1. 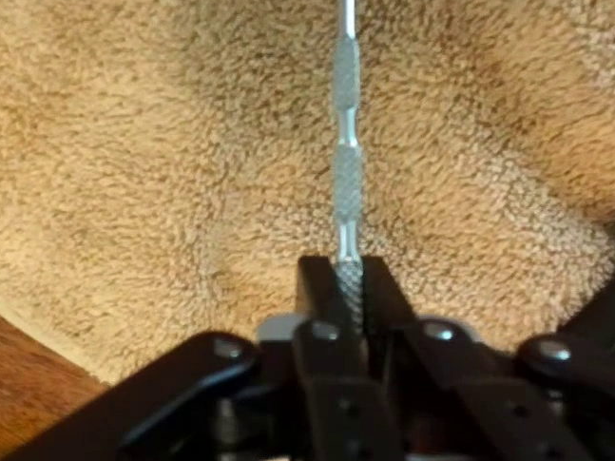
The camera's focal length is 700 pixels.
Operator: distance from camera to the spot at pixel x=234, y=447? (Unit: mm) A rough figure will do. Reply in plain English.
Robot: 122 millimetres.
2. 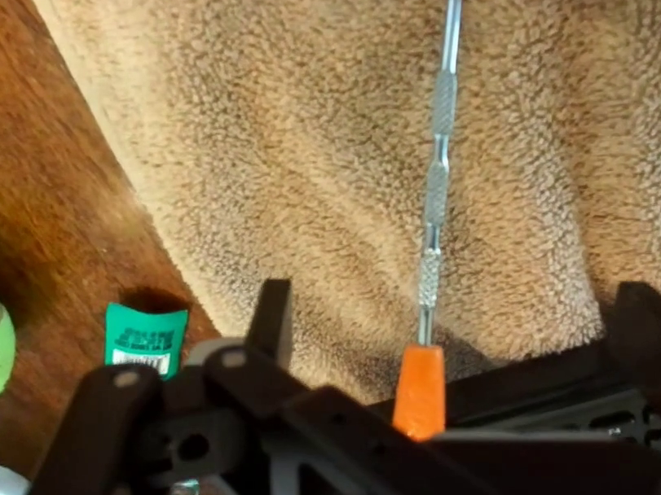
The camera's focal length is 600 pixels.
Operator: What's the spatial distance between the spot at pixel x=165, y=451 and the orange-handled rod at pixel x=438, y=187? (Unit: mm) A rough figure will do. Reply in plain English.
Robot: Roughly 128 millimetres.
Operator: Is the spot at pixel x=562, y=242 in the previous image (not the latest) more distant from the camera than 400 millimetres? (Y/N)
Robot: N.
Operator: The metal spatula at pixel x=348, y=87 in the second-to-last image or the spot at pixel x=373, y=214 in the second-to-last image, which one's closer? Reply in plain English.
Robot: The metal spatula at pixel x=348, y=87 in the second-to-last image, I think.
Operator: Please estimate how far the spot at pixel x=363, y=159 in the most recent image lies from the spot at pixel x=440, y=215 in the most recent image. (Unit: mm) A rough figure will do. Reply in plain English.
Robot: I'd say 33 millimetres.
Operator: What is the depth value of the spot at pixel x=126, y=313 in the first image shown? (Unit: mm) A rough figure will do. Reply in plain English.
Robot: Roughly 226 millimetres.
